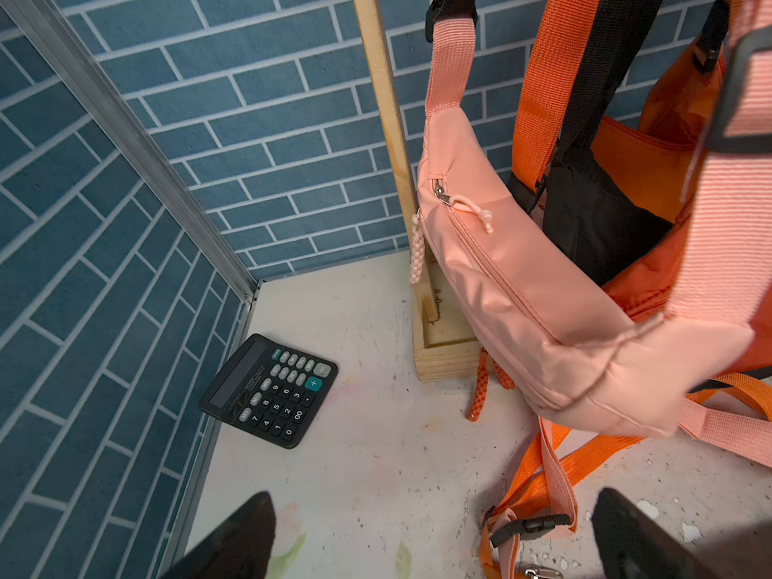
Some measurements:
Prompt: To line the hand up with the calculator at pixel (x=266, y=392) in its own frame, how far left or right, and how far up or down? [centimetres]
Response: The gripper should go 22.5 cm left and 20.2 cm down.

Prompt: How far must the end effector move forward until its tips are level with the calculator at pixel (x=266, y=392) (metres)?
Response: Close to 0.280 m.

